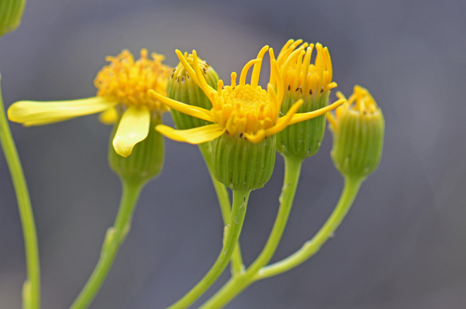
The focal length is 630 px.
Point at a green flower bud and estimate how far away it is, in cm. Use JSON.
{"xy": [310, 94], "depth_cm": 6.8}
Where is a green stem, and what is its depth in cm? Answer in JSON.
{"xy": [223, 204], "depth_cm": 7.5}
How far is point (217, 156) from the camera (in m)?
0.063
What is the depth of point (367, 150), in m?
0.082
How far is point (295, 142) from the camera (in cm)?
7.1
